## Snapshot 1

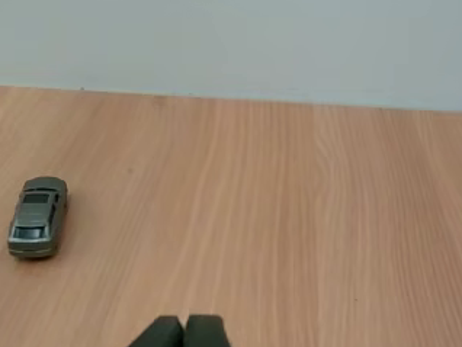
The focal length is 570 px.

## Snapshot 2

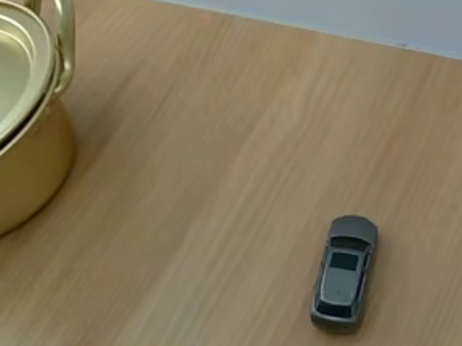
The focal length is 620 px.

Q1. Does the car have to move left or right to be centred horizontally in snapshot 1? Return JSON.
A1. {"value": "right"}

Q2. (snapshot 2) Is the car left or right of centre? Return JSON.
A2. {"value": "right"}

